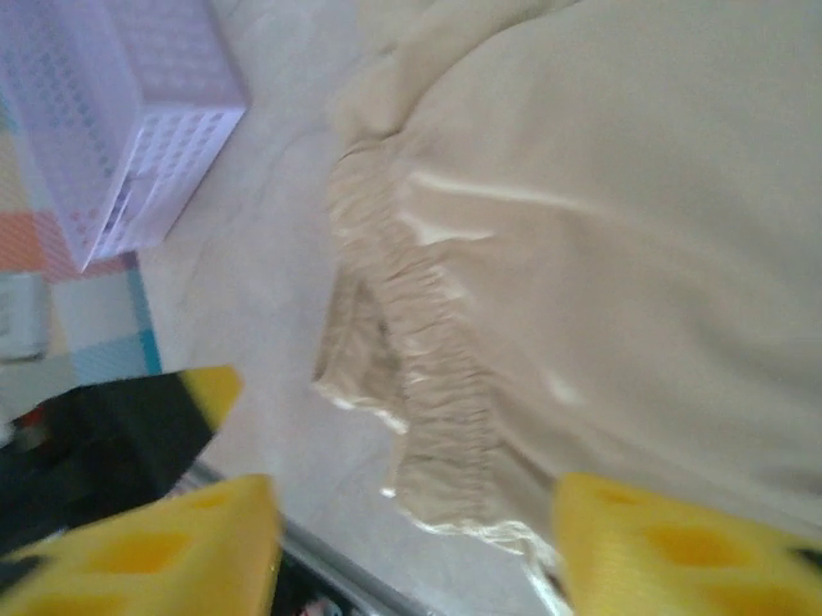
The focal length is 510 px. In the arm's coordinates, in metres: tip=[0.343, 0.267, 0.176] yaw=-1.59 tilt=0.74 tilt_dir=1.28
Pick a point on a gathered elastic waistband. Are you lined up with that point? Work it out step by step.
Gathered elastic waistband: pixel (424, 372)
Spot straight below the gripper: (668, 311)
Gap right in the image ≈ -0.093 m
Gap up in the image ≈ -0.037 m
Image right, in the arm's axes = (cos(yaw), sin(yaw)) = (cos(-1.59), sin(-1.59)) = (-0.019, -1.000)
Image up, in the arm's axes = (-sin(yaw), cos(yaw)) = (1.000, -0.019)
Move = gap right × image right + gap up × image up = -0.093 × (-0.019, -1.000) + (-0.037) × (1.000, -0.019) = (-0.035, 0.094) m
New position = tip + move = (0.343, 0.267) + (-0.035, 0.094) = (0.308, 0.361) m
Distance to move = √((-0.035)² + 0.094²) = 0.100 m
Lined up (within 0.02 m)? 0.100 ≥ 0.02, so no
